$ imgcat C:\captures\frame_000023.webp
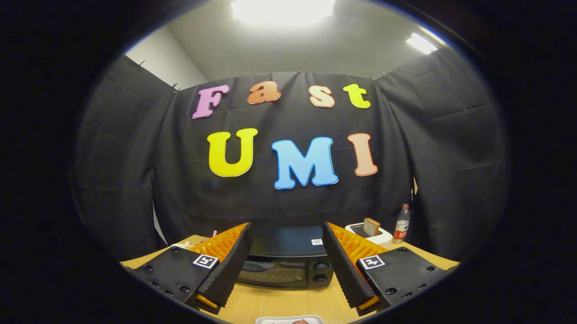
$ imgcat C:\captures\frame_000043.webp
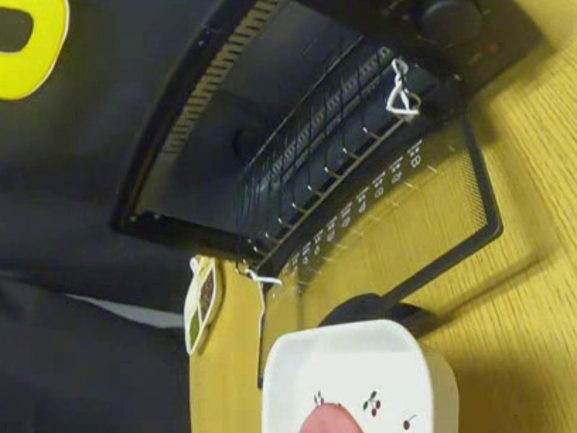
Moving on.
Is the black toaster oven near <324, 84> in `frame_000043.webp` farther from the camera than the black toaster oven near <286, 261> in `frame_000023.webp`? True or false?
true
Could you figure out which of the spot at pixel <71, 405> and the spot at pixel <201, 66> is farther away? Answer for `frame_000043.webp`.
the spot at pixel <71, 405>
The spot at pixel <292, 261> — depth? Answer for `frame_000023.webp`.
28.6 cm
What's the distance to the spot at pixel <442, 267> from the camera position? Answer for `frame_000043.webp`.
20.9 cm
